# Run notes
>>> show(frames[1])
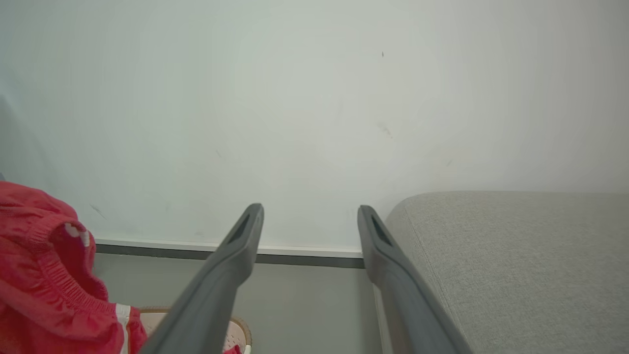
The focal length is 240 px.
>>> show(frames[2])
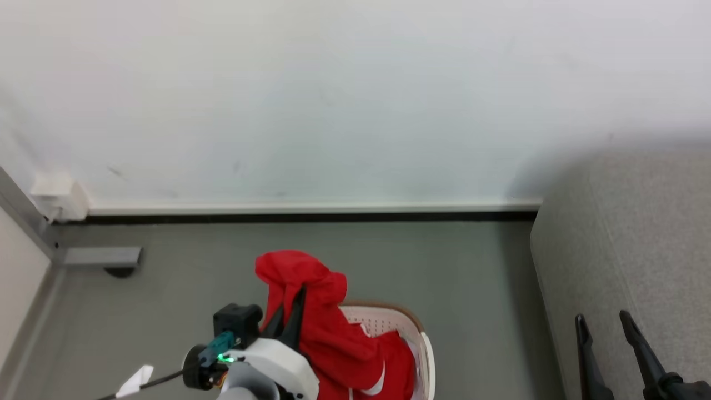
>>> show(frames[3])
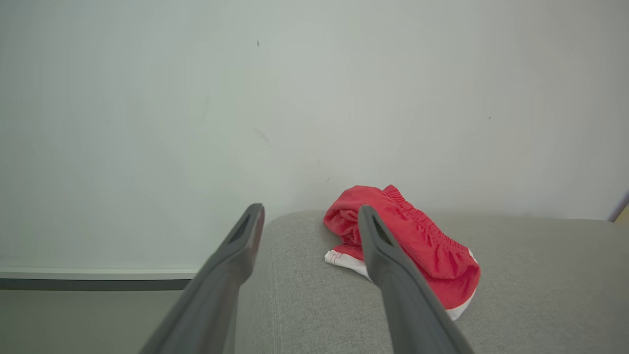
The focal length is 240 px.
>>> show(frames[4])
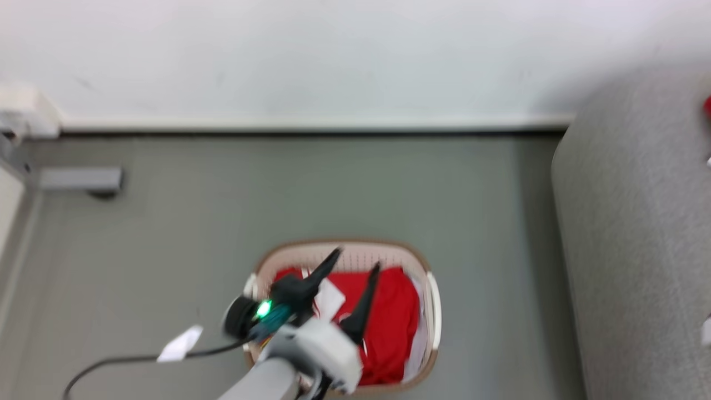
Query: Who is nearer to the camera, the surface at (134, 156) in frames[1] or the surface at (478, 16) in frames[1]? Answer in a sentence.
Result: The closer one is the surface at (478, 16) in frames[1].
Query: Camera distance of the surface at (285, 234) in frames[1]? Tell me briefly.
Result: Somewhere near 745 millimetres.
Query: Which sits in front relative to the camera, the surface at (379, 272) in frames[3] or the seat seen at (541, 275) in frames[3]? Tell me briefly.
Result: Going with the surface at (379, 272) in frames[3].
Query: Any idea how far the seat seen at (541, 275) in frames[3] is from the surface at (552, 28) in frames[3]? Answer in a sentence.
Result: They're about 553 millimetres apart.
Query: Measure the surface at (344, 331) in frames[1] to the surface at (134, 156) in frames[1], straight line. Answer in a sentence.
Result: They're about 740 millimetres apart.
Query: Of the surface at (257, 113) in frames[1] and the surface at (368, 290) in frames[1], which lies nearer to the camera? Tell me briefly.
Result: the surface at (257, 113) in frames[1]
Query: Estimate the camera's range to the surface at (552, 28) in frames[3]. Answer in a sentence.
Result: The camera is 492 millimetres from the surface at (552, 28) in frames[3].
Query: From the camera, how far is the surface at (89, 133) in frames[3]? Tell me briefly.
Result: Maybe 422 millimetres.
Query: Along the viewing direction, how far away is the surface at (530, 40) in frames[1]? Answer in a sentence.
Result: It's roughly 458 millimetres from the lens.
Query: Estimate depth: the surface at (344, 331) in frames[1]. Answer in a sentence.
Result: That's 587 millimetres.
